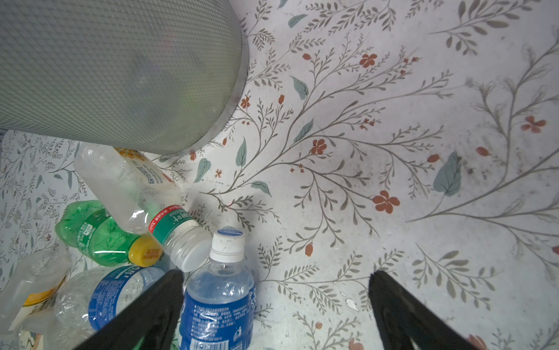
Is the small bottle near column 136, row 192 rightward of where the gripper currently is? no
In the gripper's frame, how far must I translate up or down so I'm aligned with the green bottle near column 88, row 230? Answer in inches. down 3.0in
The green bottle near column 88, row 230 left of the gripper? yes
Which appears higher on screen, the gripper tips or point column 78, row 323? the gripper tips
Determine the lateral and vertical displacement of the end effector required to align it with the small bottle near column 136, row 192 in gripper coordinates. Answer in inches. left 5.9in, down 1.1in
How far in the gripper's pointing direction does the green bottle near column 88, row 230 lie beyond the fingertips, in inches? approx. 4.6in
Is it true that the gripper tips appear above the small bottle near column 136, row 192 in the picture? no
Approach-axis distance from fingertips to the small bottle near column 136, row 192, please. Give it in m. approx. 0.118m
